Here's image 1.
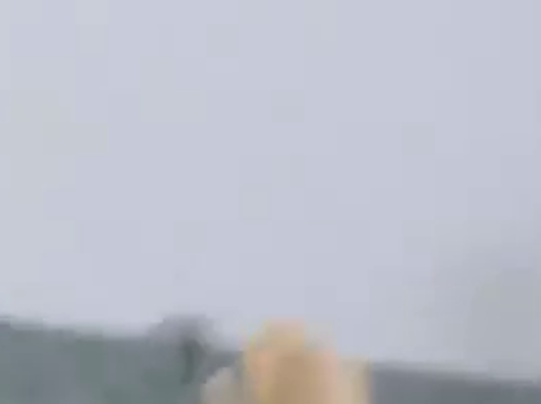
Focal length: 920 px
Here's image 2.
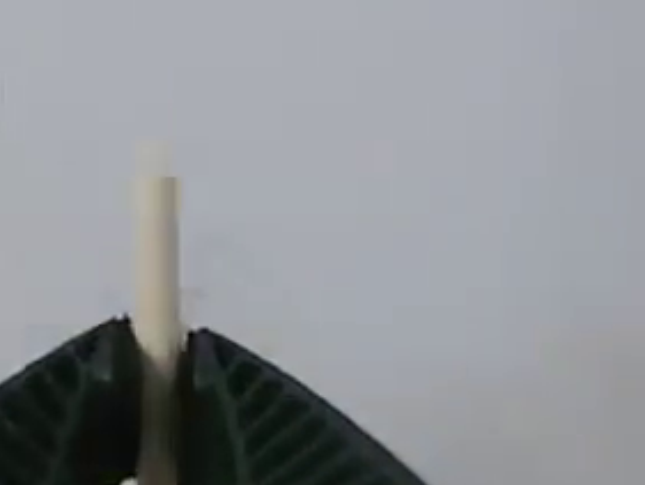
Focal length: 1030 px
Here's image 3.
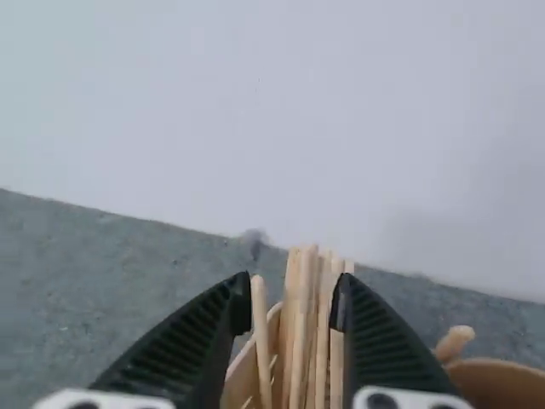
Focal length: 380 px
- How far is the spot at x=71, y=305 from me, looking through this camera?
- Roughly 0.396 metres from the viewpoint.
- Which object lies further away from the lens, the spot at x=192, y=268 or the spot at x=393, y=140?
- The spot at x=192, y=268.
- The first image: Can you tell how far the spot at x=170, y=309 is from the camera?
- That's 0.509 metres.
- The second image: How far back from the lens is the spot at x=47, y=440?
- Depth: 0.100 metres.
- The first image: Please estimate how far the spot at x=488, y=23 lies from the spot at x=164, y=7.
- Somewhere around 0.129 metres.
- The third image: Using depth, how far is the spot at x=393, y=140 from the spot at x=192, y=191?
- It comes to 0.234 metres.
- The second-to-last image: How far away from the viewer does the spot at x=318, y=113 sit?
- It's roughly 0.336 metres from the lens.
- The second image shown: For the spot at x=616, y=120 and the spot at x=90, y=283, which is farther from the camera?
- The spot at x=90, y=283, I'd say.
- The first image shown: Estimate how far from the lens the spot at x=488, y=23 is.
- 0.369 metres, roughly.
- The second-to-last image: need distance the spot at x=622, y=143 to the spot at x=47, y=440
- It's about 0.260 metres.
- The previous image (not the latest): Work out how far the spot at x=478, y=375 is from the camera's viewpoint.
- Its depth is about 0.377 metres.
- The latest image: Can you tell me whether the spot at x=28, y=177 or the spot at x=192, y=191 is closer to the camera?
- The nearer one is the spot at x=192, y=191.
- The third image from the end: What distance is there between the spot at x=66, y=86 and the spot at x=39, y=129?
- About 0.032 metres.
